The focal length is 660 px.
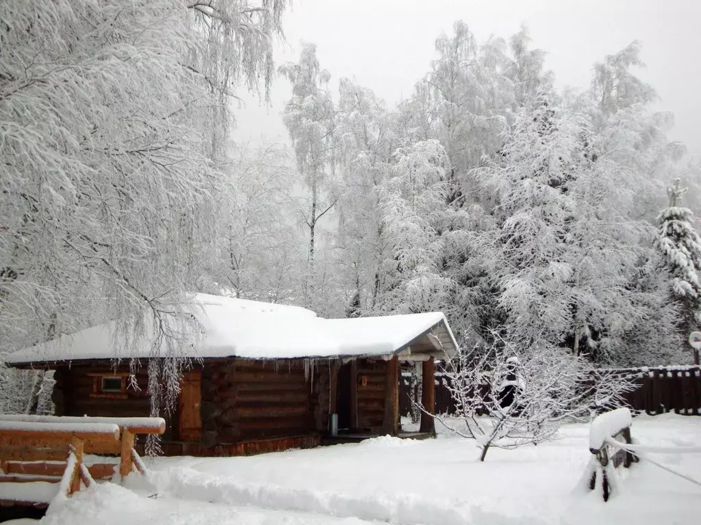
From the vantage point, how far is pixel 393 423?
634 inches

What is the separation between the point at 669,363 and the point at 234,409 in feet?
58.0

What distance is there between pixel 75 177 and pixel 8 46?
1.45m

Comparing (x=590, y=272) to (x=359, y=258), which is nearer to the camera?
(x=590, y=272)

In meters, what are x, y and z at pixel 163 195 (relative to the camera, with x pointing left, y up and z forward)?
(2.09, 0.76, 7.39)

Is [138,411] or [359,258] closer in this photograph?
[138,411]

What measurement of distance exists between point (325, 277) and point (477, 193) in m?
6.86

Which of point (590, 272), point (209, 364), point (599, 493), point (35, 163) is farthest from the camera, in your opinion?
point (590, 272)

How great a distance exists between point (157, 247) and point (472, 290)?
18025mm

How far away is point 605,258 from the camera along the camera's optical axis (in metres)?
21.4

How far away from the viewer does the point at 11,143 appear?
19.1 feet

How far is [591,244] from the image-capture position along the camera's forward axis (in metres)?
21.5

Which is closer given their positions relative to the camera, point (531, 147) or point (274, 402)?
point (274, 402)

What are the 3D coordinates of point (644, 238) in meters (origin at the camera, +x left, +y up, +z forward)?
(-10.78, 0.89, 24.16)

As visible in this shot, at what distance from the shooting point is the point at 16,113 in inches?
240

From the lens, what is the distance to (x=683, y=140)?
93.2ft

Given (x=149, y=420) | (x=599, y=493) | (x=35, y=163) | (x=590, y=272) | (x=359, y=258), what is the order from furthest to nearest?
(x=359, y=258)
(x=590, y=272)
(x=149, y=420)
(x=599, y=493)
(x=35, y=163)

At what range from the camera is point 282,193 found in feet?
85.8

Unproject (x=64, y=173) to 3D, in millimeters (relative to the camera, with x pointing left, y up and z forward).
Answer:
(2505, 777, 5773)

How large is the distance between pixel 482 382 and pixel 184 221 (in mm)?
7080

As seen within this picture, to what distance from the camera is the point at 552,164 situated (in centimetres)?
2200

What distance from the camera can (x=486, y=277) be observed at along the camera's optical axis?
24.1 meters

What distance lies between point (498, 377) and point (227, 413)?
5.63 metres
